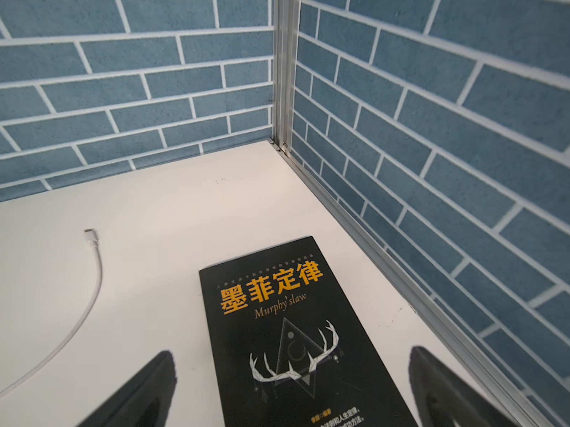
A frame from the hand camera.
Prompt: How far does the spot at (272,144) lie from the point of view of this shot? (in mm) Format: JSON
Response: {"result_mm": 538}

Prompt: How far is the spot at (88,401) from where the picture was taken? (in mm) Format: JSON
Response: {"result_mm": 203}

Prompt: Which is the more faraway one, the spot at (253,225) or the spot at (346,180)? Format: JSON
Response: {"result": "spot at (346,180)"}

Prompt: the spot at (540,38) further from lens than the spot at (86,162)
Format: JSON
Response: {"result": false}

Prompt: Measure how far the spot at (346,180) and the spot at (540,38) are from each other. (in mm) Format: JSON
Response: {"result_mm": 273}

Prompt: Could you estimate how far the spot at (48,193) is from the camera? (in mm) Format: JSON
Response: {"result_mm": 369}

Prompt: I'm wondering how far the spot at (86,162) is from the spot at (272,144). (in mm) Format: JSON
Response: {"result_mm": 338}

